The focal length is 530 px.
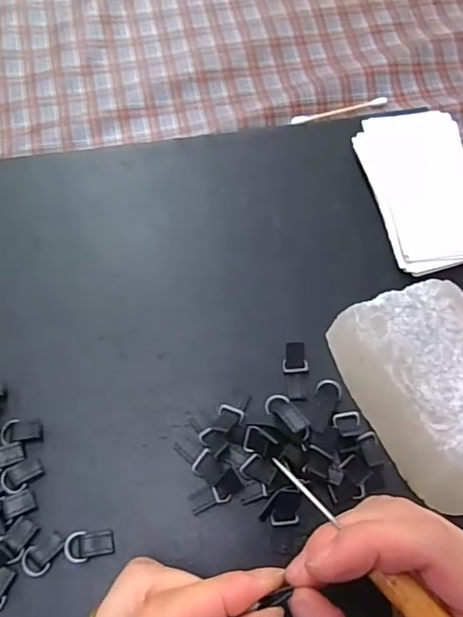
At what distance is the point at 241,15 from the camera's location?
43.3cm

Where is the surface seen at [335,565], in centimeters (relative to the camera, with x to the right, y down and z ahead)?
(3.6, 8.8, 16.7)

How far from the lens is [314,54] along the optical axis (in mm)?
417

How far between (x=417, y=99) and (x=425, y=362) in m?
0.238

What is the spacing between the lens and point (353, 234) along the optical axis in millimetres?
319

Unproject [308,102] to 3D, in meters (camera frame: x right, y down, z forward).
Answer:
(0.056, -0.143, 0.390)

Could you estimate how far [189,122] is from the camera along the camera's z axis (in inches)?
15.16

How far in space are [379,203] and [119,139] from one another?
0.603ft

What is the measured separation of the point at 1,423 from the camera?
264 mm

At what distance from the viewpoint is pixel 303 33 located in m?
0.424

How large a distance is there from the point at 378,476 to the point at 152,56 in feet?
1.114

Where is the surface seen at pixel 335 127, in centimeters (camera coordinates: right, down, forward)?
(6.8, -11.1, 34.5)

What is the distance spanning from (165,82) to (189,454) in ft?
0.906

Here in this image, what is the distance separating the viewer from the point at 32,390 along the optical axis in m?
0.276

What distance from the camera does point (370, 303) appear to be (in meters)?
0.262

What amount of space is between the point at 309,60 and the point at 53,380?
0.991 ft

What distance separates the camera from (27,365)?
0.284 metres
